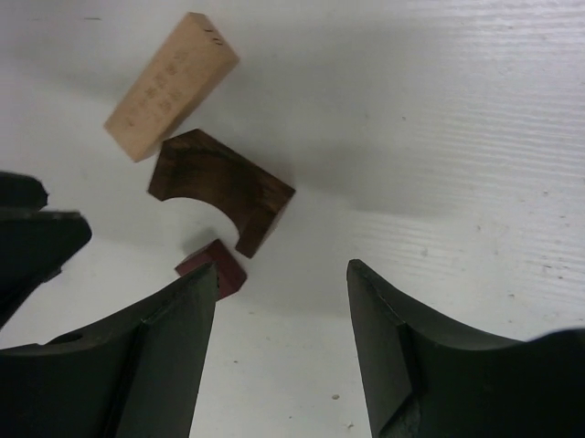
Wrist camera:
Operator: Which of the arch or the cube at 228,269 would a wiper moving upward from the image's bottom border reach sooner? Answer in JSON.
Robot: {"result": "the cube"}
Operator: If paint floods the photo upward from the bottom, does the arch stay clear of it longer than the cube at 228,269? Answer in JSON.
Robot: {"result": "yes"}
